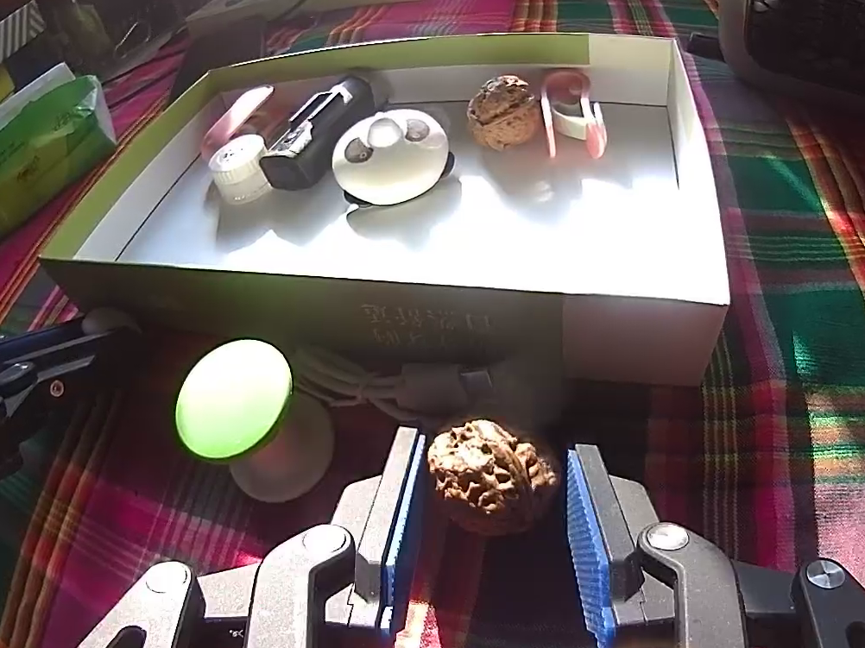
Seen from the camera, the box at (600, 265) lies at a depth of 0.164 m.
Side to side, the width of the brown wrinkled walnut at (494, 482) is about 0.029 m.
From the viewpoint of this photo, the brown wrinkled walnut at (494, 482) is 0.105 m away.
